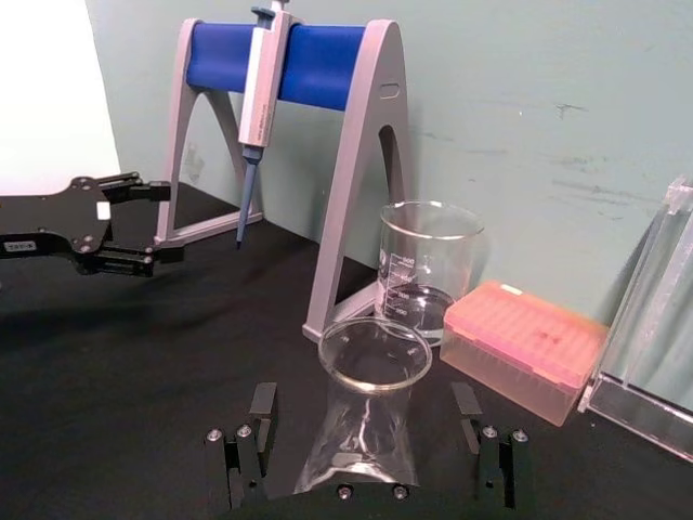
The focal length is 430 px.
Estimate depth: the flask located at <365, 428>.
173 mm
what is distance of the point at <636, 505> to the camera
274 mm
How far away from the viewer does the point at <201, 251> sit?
559 mm
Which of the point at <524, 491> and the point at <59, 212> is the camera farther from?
The point at <59, 212>
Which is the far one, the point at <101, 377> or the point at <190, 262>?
The point at <190, 262>
